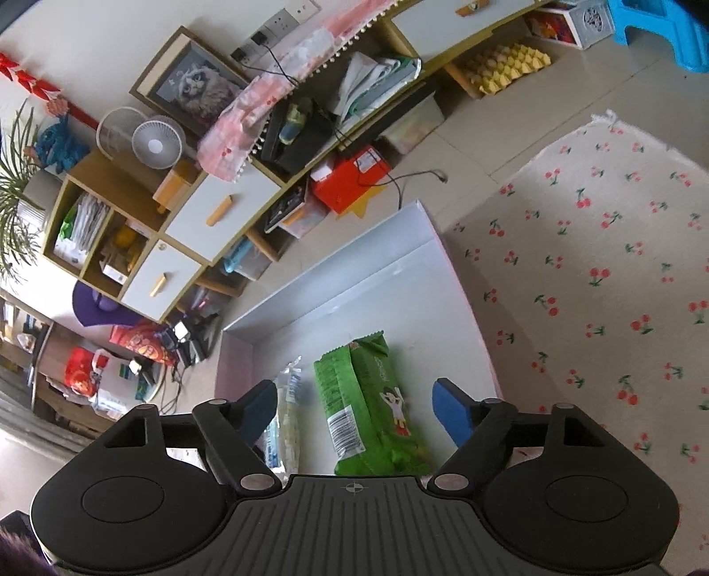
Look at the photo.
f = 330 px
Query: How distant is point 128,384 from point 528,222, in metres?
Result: Approx. 1.872 m
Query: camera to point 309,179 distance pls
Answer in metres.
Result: Approx. 0.968 m
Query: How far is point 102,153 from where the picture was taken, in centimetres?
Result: Approx. 79.8 cm
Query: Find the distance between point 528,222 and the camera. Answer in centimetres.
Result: Approx. 22.1 cm
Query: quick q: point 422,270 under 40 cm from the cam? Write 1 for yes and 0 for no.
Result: 1
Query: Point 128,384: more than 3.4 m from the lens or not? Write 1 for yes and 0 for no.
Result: 0
